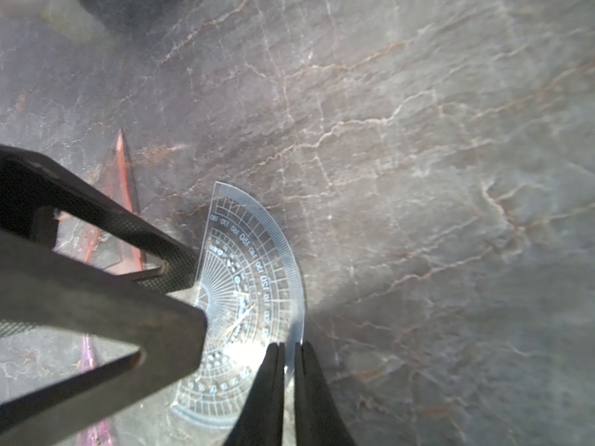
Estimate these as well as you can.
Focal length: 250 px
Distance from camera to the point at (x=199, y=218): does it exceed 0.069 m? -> Yes.
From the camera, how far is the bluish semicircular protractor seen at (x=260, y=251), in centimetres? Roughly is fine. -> 11 cm.
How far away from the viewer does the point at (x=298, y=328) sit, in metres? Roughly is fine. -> 0.10 m.
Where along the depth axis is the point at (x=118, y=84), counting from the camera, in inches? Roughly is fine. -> 6 in.
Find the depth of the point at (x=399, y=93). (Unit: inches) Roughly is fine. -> 4 in.
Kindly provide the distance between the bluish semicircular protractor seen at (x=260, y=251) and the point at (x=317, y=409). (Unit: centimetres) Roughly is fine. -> 6 cm.
